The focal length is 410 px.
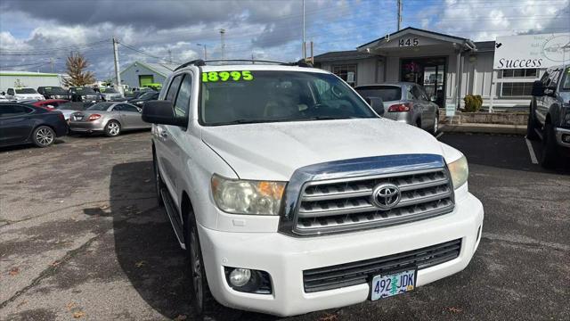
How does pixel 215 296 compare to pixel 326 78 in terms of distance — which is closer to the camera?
pixel 215 296

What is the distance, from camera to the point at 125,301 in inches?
127

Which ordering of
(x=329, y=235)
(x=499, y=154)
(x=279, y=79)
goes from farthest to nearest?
(x=499, y=154)
(x=279, y=79)
(x=329, y=235)

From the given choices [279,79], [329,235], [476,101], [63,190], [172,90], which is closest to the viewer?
[329,235]

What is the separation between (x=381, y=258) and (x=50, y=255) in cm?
353

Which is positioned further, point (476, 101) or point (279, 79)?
point (476, 101)

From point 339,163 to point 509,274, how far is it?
2198 millimetres

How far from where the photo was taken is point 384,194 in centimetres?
237

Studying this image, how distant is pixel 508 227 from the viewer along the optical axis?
4547mm

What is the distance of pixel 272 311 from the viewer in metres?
2.29

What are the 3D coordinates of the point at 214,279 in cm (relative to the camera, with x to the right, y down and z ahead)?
(-41, 68, 233)

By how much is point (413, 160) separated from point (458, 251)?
2.30 feet

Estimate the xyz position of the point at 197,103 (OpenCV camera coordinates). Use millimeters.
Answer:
(-747, -482, 3463)

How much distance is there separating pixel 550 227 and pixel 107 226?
5.19 m

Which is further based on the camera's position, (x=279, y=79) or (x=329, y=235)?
(x=279, y=79)

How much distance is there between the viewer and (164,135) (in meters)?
4.39

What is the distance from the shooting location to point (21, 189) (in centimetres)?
741

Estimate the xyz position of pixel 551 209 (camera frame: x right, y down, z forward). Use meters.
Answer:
(3.36, 0.62, 5.12)

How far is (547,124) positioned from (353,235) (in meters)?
6.99

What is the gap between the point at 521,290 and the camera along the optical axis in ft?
10.6

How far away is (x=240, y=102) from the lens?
3570mm

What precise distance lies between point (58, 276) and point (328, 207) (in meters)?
2.82

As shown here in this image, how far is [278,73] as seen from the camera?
3.99m
